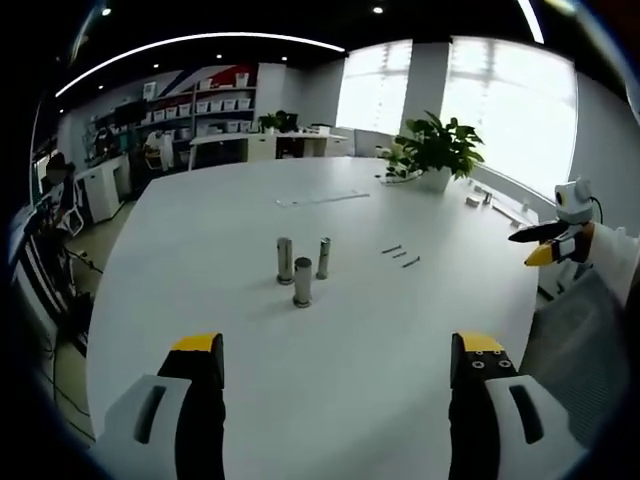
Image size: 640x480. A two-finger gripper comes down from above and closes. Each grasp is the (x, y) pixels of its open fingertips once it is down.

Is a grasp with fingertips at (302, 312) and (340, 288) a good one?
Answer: No

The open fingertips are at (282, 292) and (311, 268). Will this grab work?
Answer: Yes

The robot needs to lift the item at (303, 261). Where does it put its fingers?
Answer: [[285, 282], [319, 283]]

